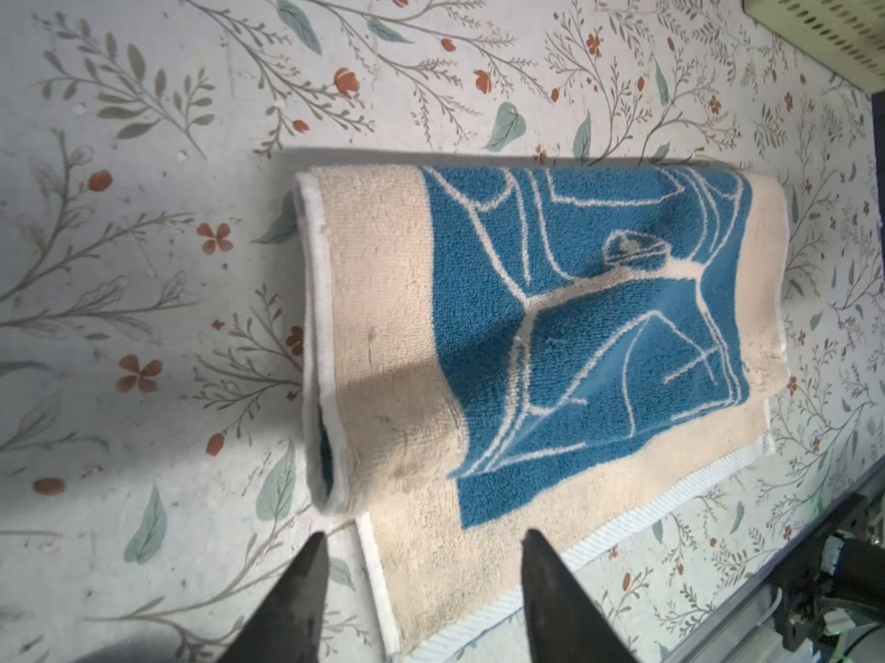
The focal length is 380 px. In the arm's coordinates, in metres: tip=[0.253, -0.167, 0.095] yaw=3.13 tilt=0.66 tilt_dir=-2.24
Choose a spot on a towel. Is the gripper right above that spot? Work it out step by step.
Towel: pixel (556, 303)
Where the gripper would land: (367, 497)
Offset right in the picture ≈ 0.100 m
Offset up in the picture ≈ 0.071 m
Picture right, in the arm's axes = (cos(yaw), sin(yaw)) = (cos(3.13), sin(3.13)) = (-1.000, 0.012)
Picture up, in the arm's axes = (-sin(yaw), cos(yaw)) = (-0.012, -1.000)
Move = offset right * picture right + offset up * picture up = 0.100 * (-1.000, 0.012) + 0.071 * (-0.012, -1.000) = (-0.101, -0.070) m
New position = tip + move = (0.253, -0.167) + (-0.101, -0.070) = (0.152, -0.237) m
Length of the move = sqrt((-0.101)^2 + (-0.070)^2) = 0.123 m
Lined up (within 0.02 m)? 0.123 >= 0.02, so no
